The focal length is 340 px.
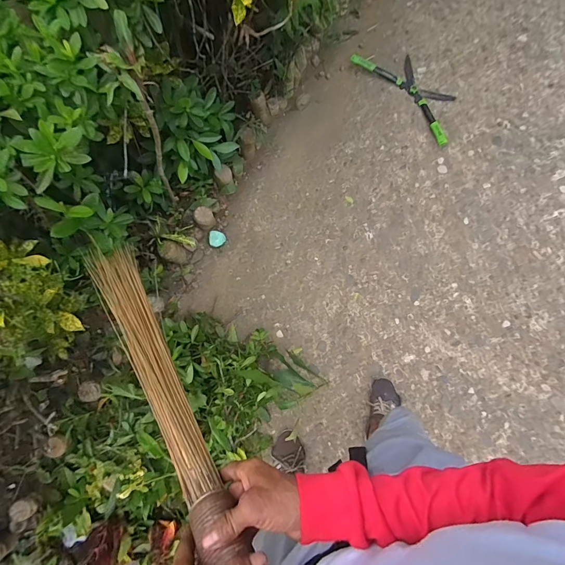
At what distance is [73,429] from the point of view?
118.4 centimetres

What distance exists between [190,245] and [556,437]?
164.4 cm

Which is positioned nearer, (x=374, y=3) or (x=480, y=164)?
(x=480, y=164)

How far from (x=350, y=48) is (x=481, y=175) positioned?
2.917 feet

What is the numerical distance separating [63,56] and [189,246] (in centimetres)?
88.0

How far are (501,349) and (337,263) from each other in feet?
2.46

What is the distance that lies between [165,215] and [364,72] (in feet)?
3.85

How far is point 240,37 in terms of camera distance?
1030 millimetres

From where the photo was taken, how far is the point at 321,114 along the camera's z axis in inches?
62.86

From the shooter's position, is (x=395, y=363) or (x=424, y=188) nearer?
(x=395, y=363)

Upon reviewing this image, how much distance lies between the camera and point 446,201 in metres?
1.52

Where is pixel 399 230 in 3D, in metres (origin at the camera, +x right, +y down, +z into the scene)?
(0.517, -0.228, 1.489)

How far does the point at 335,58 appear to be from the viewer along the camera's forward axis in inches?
65.10

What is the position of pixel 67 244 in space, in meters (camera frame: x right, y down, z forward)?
(-0.636, -0.113, 1.001)

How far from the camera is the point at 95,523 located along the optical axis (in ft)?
3.64

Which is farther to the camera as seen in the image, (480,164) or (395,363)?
(480,164)

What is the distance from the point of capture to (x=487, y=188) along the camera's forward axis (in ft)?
5.06

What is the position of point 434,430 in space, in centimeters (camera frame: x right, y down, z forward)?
(58.3, 56.7, 129.4)

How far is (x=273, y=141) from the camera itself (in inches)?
63.37

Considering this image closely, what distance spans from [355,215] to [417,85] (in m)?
0.75

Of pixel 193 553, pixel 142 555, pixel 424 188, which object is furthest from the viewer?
pixel 424 188

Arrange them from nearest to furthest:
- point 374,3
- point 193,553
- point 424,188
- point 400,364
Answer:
point 193,553 → point 400,364 → point 424,188 → point 374,3

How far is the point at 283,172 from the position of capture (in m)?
1.55
